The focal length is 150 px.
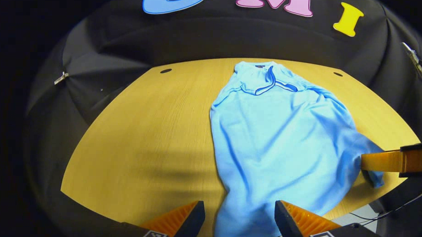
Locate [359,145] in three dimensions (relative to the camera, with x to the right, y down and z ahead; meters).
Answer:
(0.251, 0.041, 0.149)

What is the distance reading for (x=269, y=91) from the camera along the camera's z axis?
332mm

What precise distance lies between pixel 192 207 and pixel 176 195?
0.187 ft

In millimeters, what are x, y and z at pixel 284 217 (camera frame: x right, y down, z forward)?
(55, 89, 80)

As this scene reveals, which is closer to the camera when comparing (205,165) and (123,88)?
(205,165)

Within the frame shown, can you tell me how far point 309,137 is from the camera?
19.8cm

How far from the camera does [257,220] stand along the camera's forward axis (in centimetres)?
11.4

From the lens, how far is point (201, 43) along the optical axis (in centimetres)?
60.6

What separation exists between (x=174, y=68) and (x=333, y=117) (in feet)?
2.020

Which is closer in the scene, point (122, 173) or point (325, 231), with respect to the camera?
point (325, 231)

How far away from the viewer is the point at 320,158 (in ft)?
0.529

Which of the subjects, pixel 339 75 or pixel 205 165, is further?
pixel 339 75

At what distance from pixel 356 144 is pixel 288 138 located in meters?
0.133

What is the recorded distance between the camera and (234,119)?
254 millimetres

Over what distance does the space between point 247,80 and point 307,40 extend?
0.483 metres

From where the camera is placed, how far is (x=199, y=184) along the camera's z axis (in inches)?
6.58

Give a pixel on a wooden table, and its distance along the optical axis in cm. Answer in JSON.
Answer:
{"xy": [145, 136], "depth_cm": 26.1}

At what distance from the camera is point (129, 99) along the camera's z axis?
421 mm
